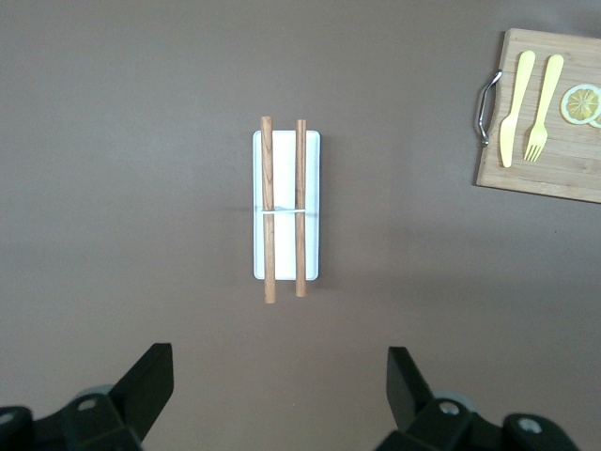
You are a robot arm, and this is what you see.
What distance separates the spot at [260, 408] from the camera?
~636 mm
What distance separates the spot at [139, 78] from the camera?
~579 mm
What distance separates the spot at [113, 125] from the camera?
~588 mm
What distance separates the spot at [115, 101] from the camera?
~584 mm
